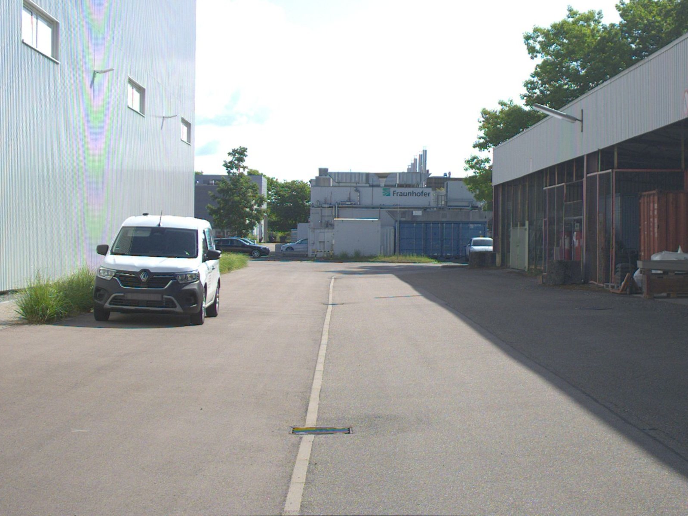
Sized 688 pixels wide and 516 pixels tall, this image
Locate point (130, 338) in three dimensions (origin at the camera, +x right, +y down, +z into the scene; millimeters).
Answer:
(-3049, 1144, 21067)

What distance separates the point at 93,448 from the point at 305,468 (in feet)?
5.18

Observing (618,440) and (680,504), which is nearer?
(680,504)

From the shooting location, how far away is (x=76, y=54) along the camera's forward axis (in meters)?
37.2

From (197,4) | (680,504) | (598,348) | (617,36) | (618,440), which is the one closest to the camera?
(680,504)

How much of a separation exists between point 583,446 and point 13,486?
411cm

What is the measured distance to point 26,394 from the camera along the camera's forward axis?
13750mm

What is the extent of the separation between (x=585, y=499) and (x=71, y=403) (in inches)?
238

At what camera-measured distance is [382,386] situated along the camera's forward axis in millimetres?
15454

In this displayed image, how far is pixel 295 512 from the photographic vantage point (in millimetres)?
8537

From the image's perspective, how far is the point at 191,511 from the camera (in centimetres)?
839

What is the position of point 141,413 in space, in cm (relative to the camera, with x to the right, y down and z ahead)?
(-176, 134, 1280)

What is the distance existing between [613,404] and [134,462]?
16.4 ft

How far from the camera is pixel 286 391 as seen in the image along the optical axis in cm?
1488

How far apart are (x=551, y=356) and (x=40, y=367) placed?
20.8 feet

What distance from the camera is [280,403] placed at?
13808 millimetres

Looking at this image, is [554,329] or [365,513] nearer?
[365,513]

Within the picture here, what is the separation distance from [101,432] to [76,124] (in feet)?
87.2

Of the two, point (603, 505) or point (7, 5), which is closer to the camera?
point (603, 505)

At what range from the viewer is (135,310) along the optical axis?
2386cm

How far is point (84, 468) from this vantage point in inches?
383

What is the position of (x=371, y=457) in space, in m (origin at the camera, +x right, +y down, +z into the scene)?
(0.20, 1.44, 10.67)

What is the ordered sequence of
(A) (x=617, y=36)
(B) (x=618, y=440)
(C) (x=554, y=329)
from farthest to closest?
(A) (x=617, y=36), (C) (x=554, y=329), (B) (x=618, y=440)
